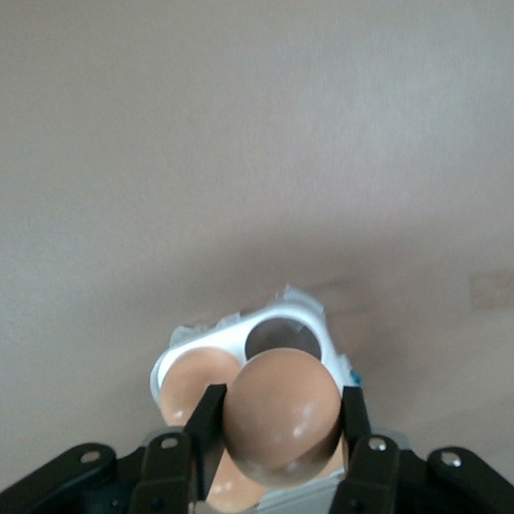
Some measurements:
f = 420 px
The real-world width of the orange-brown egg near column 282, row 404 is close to 0.039 m.
